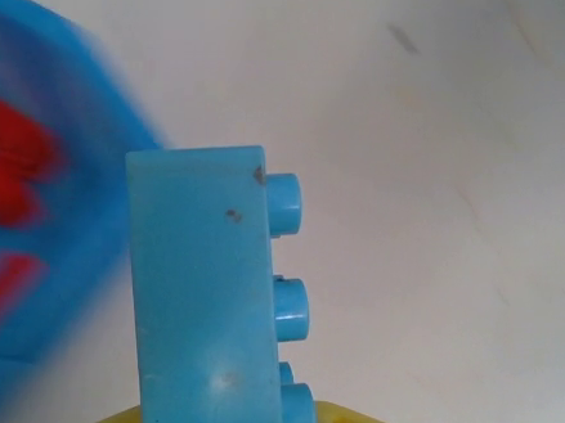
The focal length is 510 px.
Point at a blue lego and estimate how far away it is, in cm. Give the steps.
Position in the image: (227, 409)
Edge pixels: (138, 357), (275, 348)
Span in the image = sqrt((275 - 138)^2 + (357 - 348)^2) = 137 px
Real span ≈ 1.9 cm
Depth = focal length * real span / span in the image = 510 * 1.9 / 137 = 7.1 cm
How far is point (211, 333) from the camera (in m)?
0.07
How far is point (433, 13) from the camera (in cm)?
33.3
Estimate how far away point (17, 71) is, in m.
0.23
